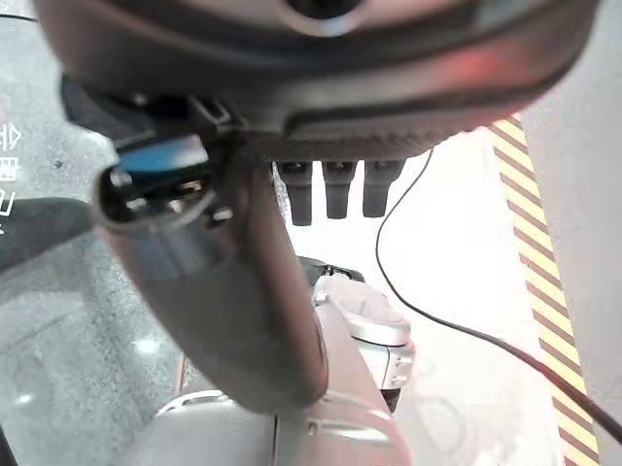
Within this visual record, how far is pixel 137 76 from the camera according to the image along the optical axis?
0.145ft

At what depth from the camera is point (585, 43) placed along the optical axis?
4.8 centimetres

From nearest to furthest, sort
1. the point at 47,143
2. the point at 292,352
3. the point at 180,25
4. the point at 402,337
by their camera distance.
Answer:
the point at 180,25 < the point at 292,352 < the point at 402,337 < the point at 47,143

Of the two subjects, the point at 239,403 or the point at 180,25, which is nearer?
the point at 180,25

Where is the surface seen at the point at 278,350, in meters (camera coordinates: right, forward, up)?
(-0.008, 0.071, -0.027)

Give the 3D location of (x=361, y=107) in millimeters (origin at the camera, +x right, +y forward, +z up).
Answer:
(8, 48, 22)

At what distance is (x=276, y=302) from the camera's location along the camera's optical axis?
0.214 feet

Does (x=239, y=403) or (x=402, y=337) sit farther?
(x=402, y=337)

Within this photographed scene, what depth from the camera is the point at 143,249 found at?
4.8cm

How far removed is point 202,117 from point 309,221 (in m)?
0.115

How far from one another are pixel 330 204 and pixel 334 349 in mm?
78

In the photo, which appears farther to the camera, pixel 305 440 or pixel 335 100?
pixel 305 440

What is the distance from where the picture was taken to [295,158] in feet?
0.226

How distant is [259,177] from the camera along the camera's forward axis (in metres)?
0.060

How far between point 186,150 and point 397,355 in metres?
0.274

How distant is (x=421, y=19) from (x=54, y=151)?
0.842 metres

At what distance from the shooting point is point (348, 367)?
0.447ft

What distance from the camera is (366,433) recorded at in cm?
9.9

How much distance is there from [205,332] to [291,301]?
0.066 ft

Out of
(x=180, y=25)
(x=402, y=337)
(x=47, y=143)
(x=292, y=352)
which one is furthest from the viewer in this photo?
(x=47, y=143)

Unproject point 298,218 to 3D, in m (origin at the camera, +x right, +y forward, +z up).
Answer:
(-0.007, 0.157, 0.012)

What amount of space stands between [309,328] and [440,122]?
59mm

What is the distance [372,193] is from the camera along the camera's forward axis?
14.1 centimetres
